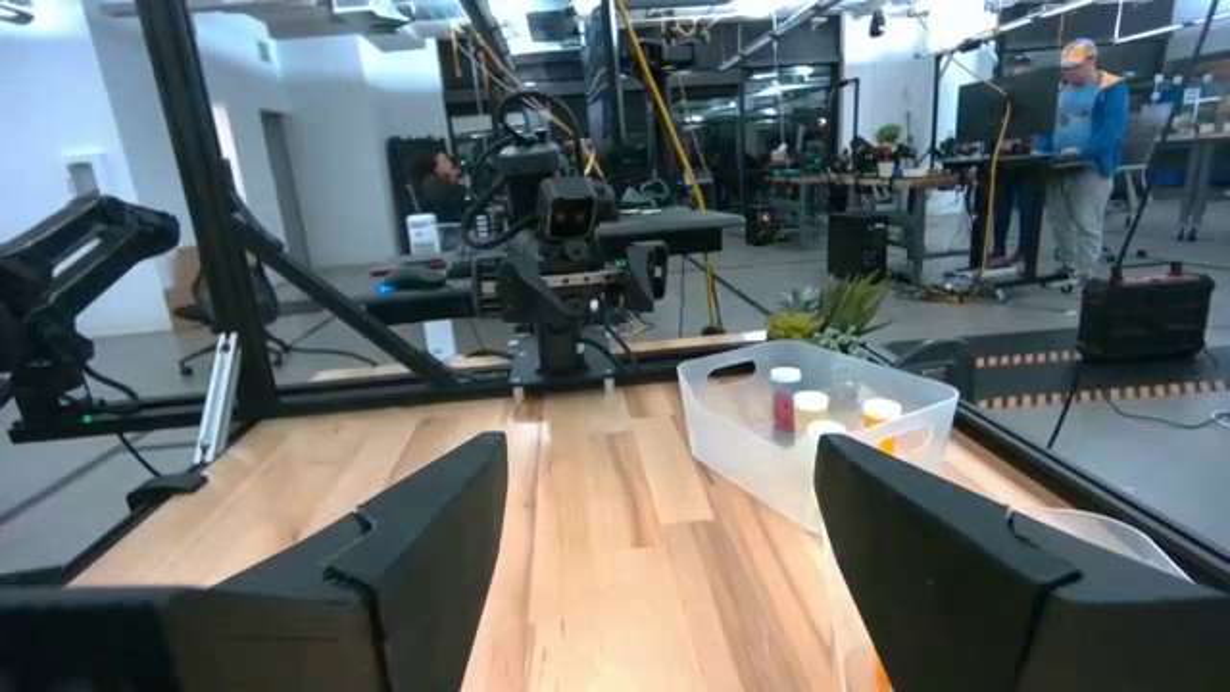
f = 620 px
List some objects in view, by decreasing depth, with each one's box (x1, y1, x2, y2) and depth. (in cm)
black speaker box: [826, 213, 888, 279]; 477.0 cm
green potted plant: [876, 123, 903, 177]; 466.8 cm
wooden desk: [1167, 129, 1230, 242]; 404.9 cm
black speaker box: [1076, 269, 1215, 363]; 301.4 cm
green potted plant: [767, 277, 890, 356]; 67.9 cm
clear plastic bin: [678, 340, 959, 534]; 58.6 cm
wooden desk: [75, 384, 1059, 692]; 41.5 cm

